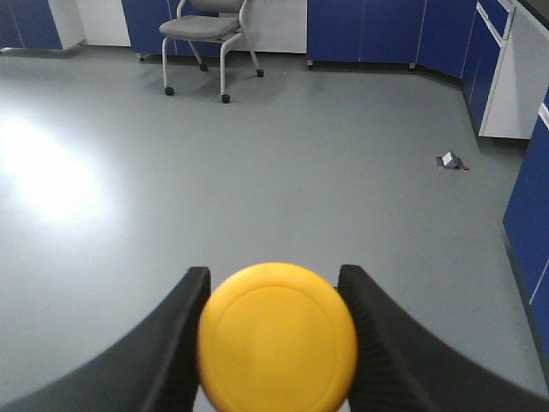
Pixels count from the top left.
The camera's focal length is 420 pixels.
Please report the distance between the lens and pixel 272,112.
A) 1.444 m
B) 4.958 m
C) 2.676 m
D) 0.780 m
C
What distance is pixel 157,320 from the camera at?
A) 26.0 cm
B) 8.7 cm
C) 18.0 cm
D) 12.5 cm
B
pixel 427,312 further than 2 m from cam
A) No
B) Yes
A
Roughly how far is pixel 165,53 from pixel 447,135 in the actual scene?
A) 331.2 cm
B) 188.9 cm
B
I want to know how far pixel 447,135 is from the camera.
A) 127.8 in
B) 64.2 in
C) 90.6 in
C
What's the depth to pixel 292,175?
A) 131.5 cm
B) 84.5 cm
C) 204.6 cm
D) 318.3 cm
C
